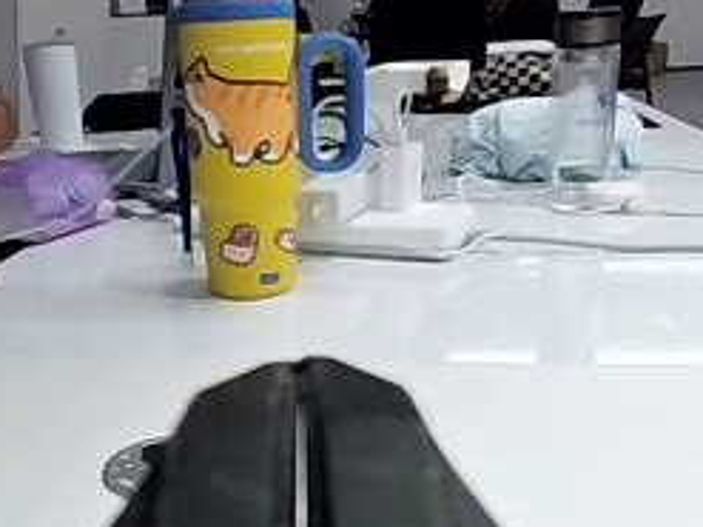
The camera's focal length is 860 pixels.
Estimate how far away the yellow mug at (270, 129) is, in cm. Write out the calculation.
Physical size ≈ 20.2 cm
Edge pixels: (270, 1), (270, 294)
Size in the image = 294 − 1 = 293 px
Distance = focal length × physical size ÷ size in the image = 860 × 20.2 ÷ 293 = 59.3 cm
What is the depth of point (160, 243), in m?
0.82
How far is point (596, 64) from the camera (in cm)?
83.4
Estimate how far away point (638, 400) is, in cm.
43.8
